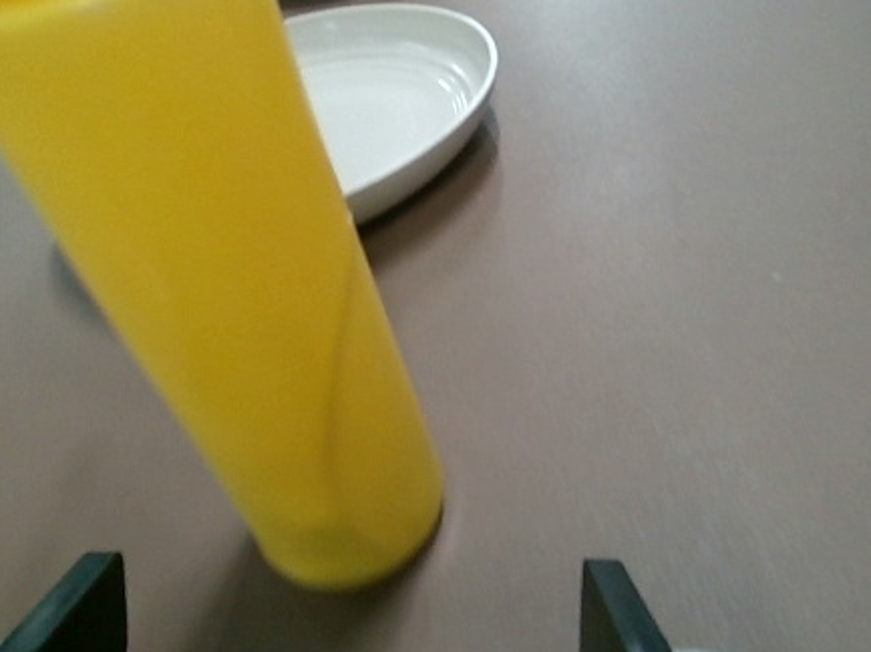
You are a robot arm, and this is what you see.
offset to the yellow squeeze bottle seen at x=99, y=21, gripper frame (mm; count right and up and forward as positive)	[-27, 100, -60]
